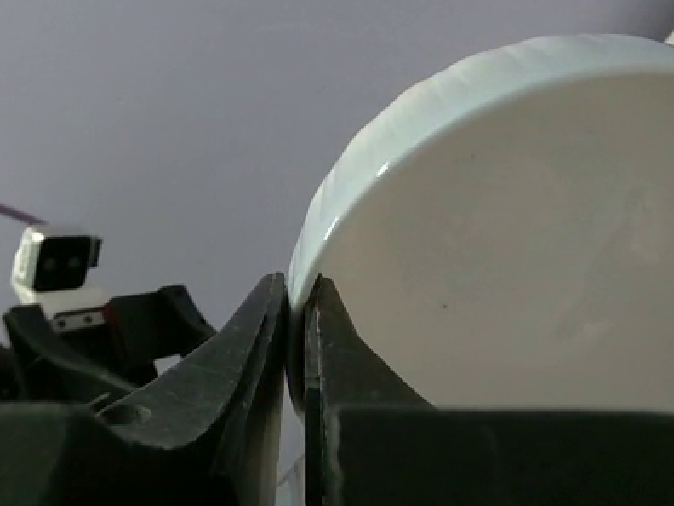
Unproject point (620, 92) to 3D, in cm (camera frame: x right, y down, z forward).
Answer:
(6.1, -3.4, 14.2)

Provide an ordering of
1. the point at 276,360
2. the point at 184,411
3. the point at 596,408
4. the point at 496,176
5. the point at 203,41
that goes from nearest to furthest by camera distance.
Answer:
the point at 184,411 → the point at 276,360 → the point at 496,176 → the point at 596,408 → the point at 203,41

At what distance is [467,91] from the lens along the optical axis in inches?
4.88

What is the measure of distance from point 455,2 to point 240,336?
59.7 cm

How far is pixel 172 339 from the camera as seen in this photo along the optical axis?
1.593 ft

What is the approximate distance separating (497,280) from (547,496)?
0.155 metres

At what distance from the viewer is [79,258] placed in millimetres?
466

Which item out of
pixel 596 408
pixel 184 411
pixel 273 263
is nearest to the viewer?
pixel 184 411

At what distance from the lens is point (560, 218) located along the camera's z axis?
0.175 m

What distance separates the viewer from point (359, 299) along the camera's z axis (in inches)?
6.43

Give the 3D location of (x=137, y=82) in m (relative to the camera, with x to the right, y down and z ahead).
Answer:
(-0.192, -0.163, 0.625)

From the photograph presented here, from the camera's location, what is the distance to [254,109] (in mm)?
655

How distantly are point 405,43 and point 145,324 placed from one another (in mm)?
366

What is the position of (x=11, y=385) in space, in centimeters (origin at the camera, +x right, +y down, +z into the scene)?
(-22.2, 9.0, 45.3)

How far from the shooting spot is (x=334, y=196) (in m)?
0.133

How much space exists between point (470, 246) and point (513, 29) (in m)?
0.542

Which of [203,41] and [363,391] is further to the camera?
[203,41]

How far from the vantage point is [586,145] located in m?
0.159

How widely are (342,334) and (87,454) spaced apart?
73 millimetres

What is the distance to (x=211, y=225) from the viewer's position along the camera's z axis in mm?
712

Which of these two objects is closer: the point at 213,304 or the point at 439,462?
the point at 439,462

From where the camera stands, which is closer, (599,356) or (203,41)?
(599,356)
